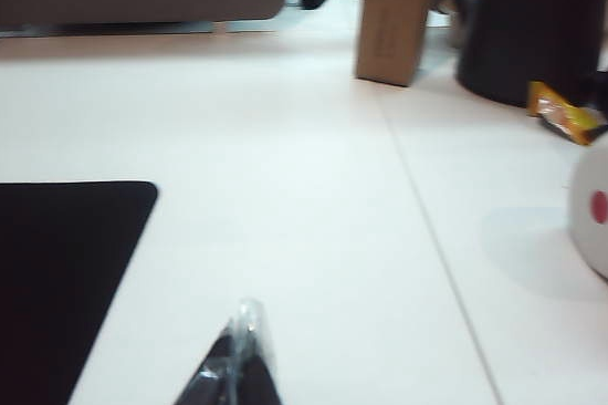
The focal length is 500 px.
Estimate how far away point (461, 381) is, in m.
0.249
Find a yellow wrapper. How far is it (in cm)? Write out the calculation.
Position in the image: (565, 112)
Edge pixels: (528, 96), (593, 131)
Span in pixels = sqrt((593 - 528)**2 + (131 - 96)**2) = 74 px
Real span ~ 6.7 cm
Distance from the camera = focal length * real span / span in pixels = 500 * 6.7 / 74 = 45.3 cm
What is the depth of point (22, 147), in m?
0.461
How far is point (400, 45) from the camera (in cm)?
54.8
